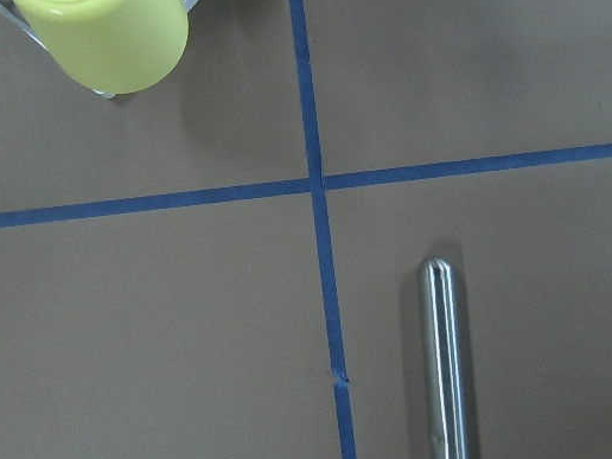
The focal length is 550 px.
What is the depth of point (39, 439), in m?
0.37
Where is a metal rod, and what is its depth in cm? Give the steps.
Position in the image: (438, 278)
Edge pixels: (428, 380), (462, 378)
Size in the image = √((462 − 428)² + (380 − 378)²) = 34 px
True size ≈ 2.3 cm
Depth = focal length × true size ÷ size in the image = 550 × 2.3 ÷ 34 = 37.2 cm
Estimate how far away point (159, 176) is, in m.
0.38
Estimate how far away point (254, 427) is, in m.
0.38
